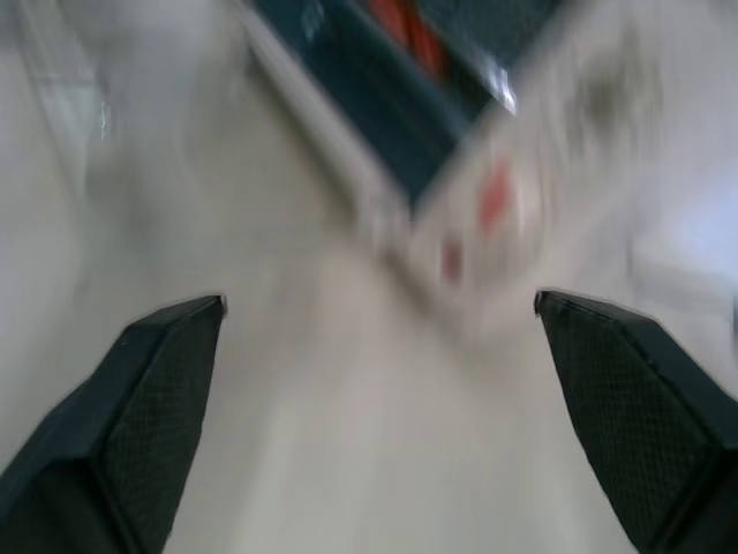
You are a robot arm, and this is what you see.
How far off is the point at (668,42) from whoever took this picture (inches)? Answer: 5.9 in
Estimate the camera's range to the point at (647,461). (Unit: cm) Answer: 6.6 cm
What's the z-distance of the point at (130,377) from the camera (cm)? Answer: 6.3 cm
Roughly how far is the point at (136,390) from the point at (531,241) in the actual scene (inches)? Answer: 6.9 in
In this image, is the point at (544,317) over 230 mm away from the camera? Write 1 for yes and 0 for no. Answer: 0
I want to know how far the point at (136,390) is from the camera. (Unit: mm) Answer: 62 mm
